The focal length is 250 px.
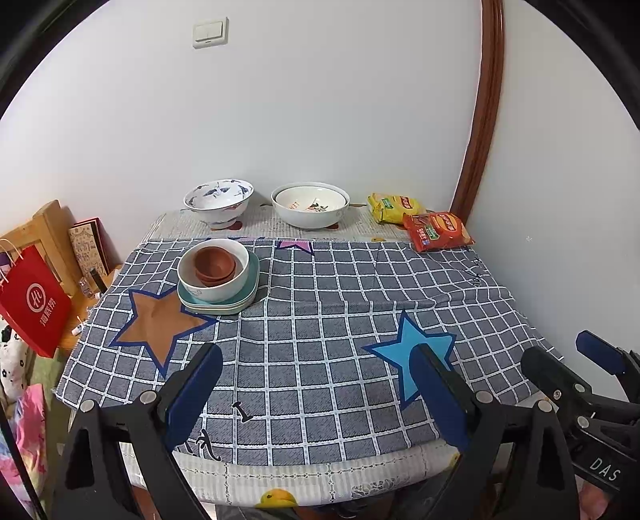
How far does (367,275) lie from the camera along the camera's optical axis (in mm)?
483

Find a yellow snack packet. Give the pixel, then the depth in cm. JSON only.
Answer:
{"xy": [394, 207], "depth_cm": 63.0}

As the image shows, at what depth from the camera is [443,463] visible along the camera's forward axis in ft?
0.743

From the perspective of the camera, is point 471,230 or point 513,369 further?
point 471,230

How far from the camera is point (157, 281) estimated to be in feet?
1.313

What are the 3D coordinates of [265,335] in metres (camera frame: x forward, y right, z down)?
(0.365, -0.077, 0.087)

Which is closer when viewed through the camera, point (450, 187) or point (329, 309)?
point (329, 309)

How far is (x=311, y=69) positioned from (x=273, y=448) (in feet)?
2.513

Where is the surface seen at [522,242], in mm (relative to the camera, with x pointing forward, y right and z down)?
(513, 587, -103)

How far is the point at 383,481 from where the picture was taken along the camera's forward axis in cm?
21.6

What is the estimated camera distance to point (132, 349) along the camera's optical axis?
0.307 meters

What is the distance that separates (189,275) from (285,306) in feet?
0.544

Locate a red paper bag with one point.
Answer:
[34,306]

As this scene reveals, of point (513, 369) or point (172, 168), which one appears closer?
point (513, 369)

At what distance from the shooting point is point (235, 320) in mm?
372

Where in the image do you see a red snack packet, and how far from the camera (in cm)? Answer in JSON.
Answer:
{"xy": [438, 231], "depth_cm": 54.8}

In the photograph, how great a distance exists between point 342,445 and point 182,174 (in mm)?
736

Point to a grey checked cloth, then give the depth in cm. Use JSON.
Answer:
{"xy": [320, 320], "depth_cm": 38.9}

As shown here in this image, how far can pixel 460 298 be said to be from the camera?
17.19 inches

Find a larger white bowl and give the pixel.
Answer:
(310,208)

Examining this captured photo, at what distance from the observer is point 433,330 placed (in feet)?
1.271

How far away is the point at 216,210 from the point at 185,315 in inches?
9.81

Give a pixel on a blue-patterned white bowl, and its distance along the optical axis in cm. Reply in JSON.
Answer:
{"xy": [219, 201], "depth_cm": 62.6}
